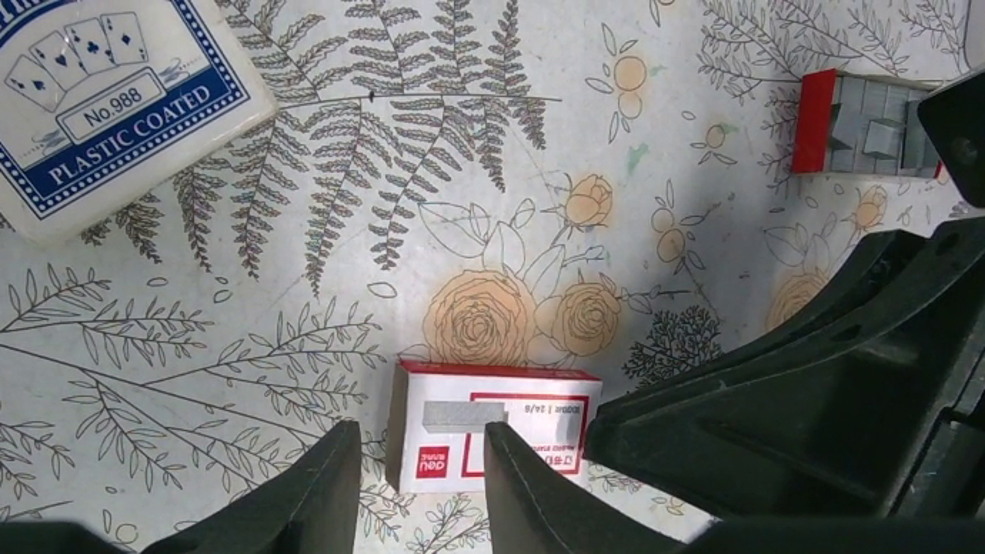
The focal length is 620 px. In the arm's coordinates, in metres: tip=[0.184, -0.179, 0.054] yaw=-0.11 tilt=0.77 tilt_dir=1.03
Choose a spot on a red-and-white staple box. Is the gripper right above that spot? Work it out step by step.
Red-and-white staple box: pixel (448, 446)
Where the gripper would land: (371, 383)
Error right in the image: about 0.019 m
Error up in the image: about -0.018 m
Image right, in the arm's axes = (cos(yaw), sin(yaw)) = (cos(-0.11), sin(-0.11)) = (0.994, -0.110)
Image up, in the arm's axes = (-sin(yaw), cos(yaw)) = (0.110, 0.994)
Move = error right * image right + error up * image up = 0.019 * (0.994, -0.110) + (-0.018) * (0.110, 0.994) = (0.017, -0.020) m
Target = tip + move = (0.184, -0.179) + (0.017, -0.020) = (0.201, -0.199) m
Length of the move = sqrt(0.017^2 + (-0.020)^2) = 0.026 m
Lined up (within 0.02 m)? 0.026 >= 0.02, so no
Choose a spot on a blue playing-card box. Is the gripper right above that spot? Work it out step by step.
Blue playing-card box: pixel (39, 84)
Where the gripper would land: (371, 383)
Error right in the image: about -0.079 m
Error up in the image: about 0.077 m
Image right, in the arm's axes = (cos(yaw), sin(yaw)) = (cos(-0.11), sin(-0.11)) = (0.994, -0.110)
Image up, in the arm's axes = (-sin(yaw), cos(yaw)) = (0.110, 0.994)
Move = error right * image right + error up * image up = -0.079 * (0.994, -0.110) + 0.077 * (0.110, 0.994) = (-0.070, 0.085) m
Target = tip + move = (0.184, -0.179) + (-0.070, 0.085) = (0.114, -0.094) m
Length of the move = sqrt((-0.070)^2 + 0.085^2) = 0.110 m
Lined up (within 0.02 m)? 0.110 >= 0.02, so no
